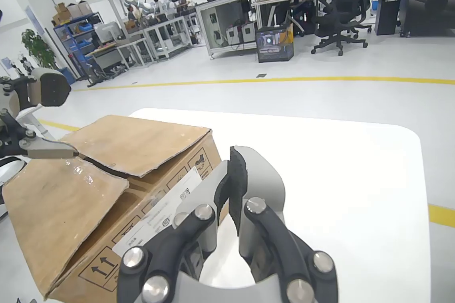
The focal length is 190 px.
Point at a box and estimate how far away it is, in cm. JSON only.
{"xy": [72, 208], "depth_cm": 20.4}
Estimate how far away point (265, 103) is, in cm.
190.9
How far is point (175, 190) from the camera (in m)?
0.235
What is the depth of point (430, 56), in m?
1.893
